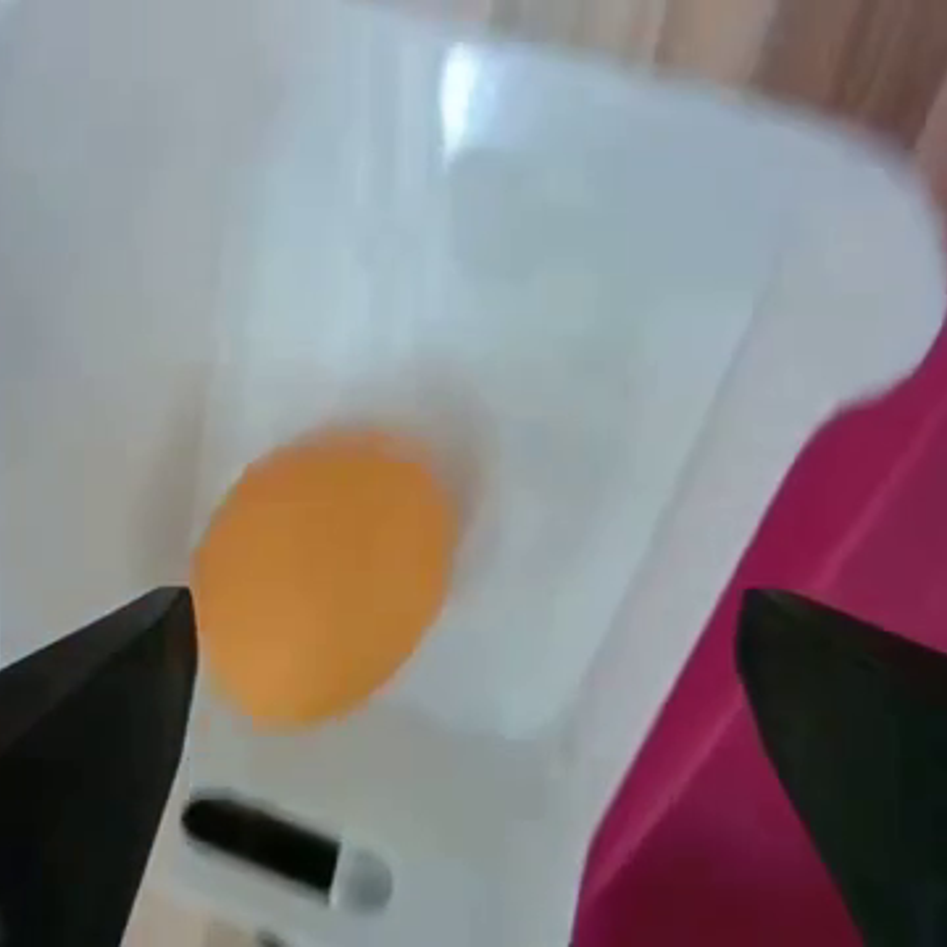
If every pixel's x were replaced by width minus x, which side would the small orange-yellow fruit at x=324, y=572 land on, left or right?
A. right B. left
A.

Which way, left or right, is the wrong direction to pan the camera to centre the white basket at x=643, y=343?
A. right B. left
B.

